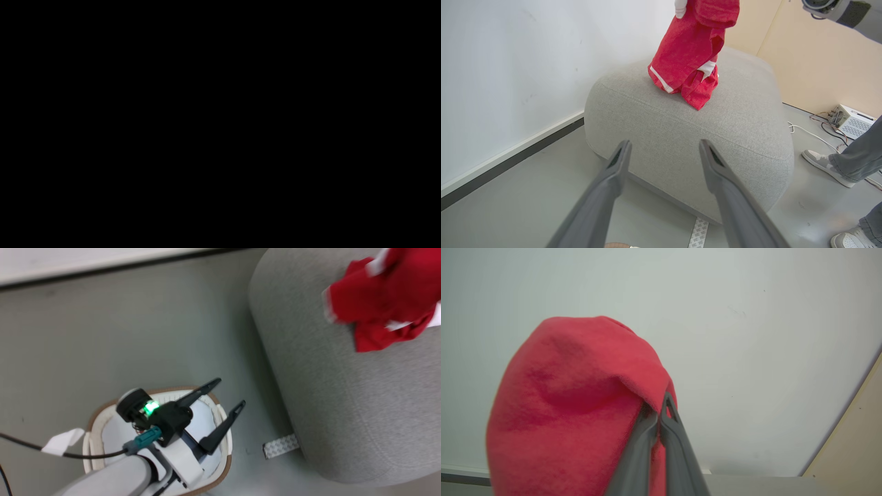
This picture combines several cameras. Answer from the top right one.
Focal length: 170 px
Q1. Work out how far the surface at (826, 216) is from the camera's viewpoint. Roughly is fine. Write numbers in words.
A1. Twenty-five inches.

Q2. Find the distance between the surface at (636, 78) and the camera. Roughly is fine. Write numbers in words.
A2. Seventeen inches.

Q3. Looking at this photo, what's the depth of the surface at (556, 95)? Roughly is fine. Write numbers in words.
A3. Twenty-three inches.

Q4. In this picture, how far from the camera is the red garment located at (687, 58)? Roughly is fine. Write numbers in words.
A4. Thirteen inches.

